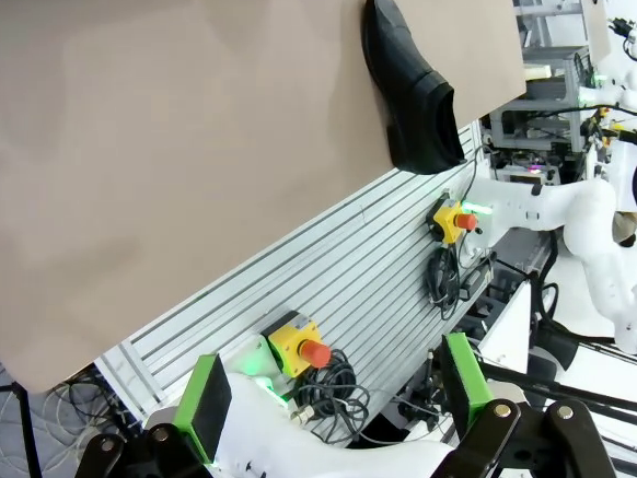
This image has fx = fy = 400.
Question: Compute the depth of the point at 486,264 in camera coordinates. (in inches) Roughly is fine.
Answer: 45 in

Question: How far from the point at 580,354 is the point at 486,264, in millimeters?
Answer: 2202 mm

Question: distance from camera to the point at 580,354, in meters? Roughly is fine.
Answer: 2.52 m

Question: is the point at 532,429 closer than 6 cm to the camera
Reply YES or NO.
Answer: NO

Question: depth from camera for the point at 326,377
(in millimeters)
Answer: 730 mm

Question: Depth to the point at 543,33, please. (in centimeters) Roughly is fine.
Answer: 325 cm

